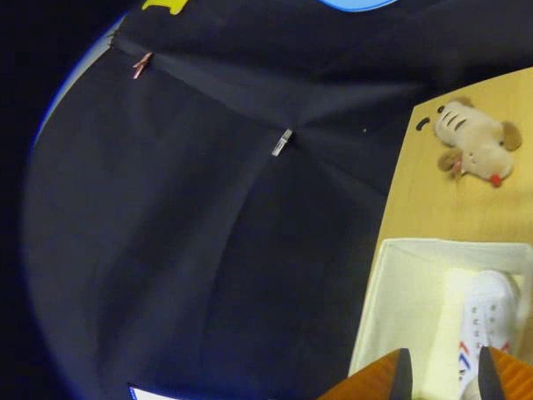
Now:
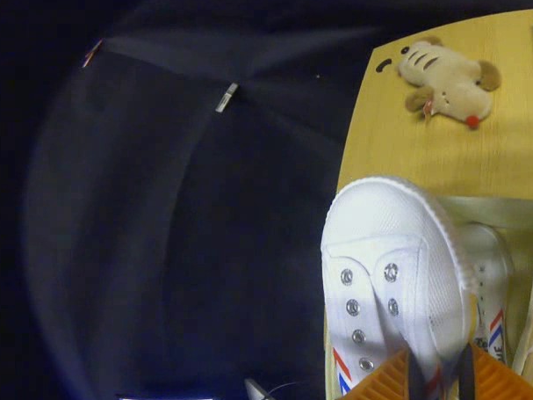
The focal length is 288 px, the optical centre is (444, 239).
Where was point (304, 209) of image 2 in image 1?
[348, 254]
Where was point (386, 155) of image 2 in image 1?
[423, 210]
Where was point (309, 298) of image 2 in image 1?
[343, 335]
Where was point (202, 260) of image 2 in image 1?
[246, 288]
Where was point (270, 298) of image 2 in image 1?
[307, 331]
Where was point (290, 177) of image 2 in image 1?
[337, 223]
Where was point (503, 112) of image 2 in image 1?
[523, 170]
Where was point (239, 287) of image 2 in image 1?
[279, 317]
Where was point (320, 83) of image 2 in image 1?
[367, 138]
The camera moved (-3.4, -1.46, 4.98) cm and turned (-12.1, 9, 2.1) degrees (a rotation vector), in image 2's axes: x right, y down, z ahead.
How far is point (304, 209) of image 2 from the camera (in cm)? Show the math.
Same point in image 1: (348, 254)
Lens distortion: too large to triangulate
Estimated depth ≈ 80.8 cm
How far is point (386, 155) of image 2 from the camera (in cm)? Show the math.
Same point in image 1: (423, 210)
Lens distortion: too large to triangulate
Estimated depth ≈ 49.9 cm
